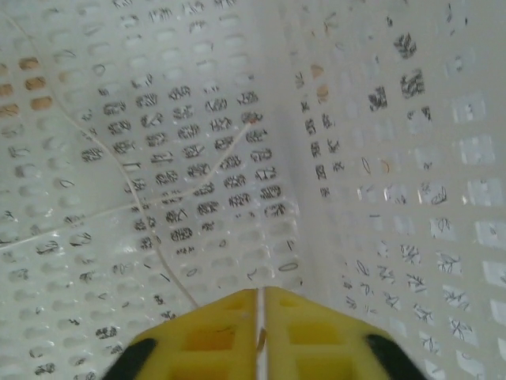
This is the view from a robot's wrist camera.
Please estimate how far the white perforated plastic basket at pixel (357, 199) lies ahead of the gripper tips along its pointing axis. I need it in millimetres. The approach-axis offset between the TCP and the white perforated plastic basket at pixel (357, 199) is 37 mm.
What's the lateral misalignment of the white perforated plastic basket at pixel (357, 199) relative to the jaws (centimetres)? The horizontal offset in the image from the tool tip to the white perforated plastic basket at pixel (357, 199) is 3.8 cm to the right.
